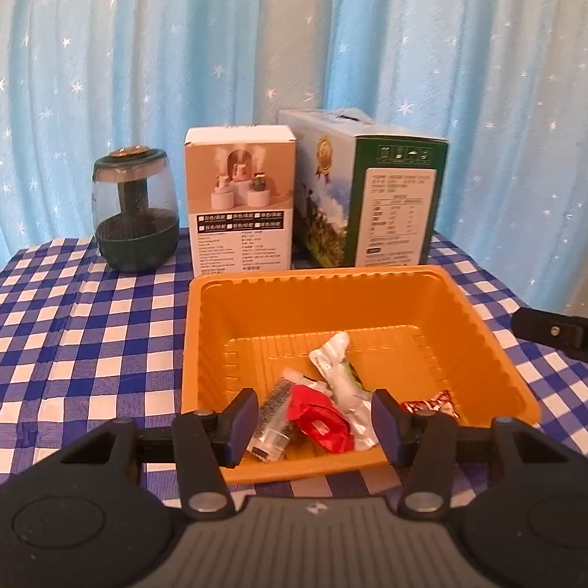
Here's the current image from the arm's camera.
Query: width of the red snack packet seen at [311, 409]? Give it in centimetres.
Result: 3.1
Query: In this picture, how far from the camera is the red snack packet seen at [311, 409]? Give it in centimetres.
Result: 26.1
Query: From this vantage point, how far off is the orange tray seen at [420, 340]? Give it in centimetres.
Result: 39.8
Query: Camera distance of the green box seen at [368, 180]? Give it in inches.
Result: 14.7
